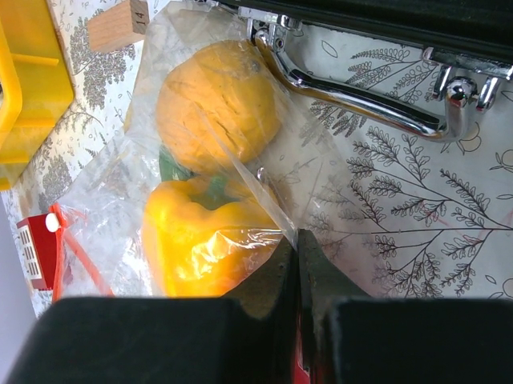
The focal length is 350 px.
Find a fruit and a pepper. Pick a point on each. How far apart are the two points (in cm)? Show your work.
Fruit: at (219, 95), depth ≈ 16.2 cm
Pepper: at (212, 235), depth ≈ 14.8 cm
Difference across the image ≈ 6.4 cm
Depth difference = 16.2 - 14.8 = 1.4 cm
Straight-line distance = sqrt(difference across the image^2 + depth difference^2) = sqrt(6.4^2 + 1.4^2) = 6.6 cm
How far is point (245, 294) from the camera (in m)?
0.081
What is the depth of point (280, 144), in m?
0.208
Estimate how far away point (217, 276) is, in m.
0.148
